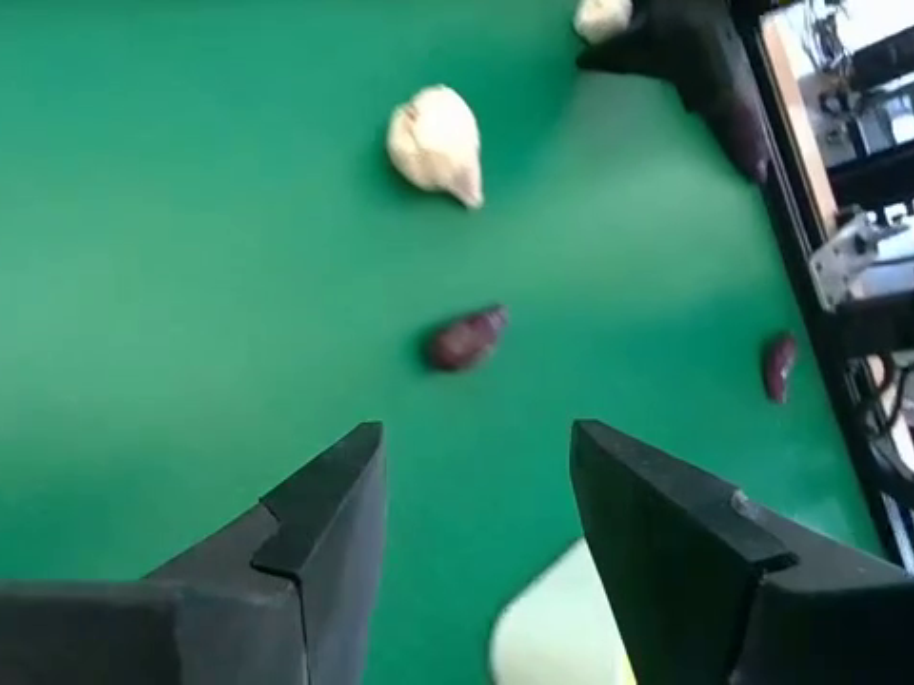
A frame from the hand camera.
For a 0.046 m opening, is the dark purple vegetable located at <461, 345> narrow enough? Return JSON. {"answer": true}
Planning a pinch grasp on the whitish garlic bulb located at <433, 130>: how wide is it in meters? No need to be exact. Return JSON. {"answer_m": 0.04}
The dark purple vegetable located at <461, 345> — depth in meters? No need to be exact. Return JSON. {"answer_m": 0.29}
